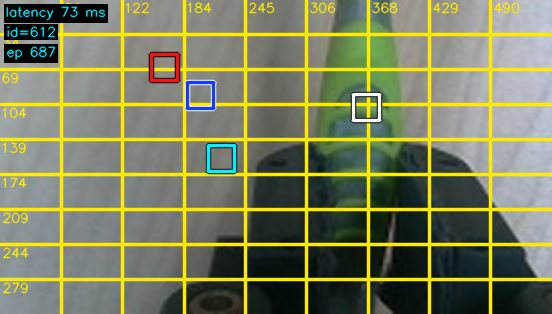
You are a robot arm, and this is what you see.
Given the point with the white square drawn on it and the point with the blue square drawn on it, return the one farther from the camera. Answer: The point with the blue square drawn on it, it's more distant.
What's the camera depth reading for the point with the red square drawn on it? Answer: 0.139 m, roughly.
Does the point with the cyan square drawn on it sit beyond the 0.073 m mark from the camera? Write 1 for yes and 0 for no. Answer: 1
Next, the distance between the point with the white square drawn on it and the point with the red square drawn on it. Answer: Around 0.053 m, point to point.
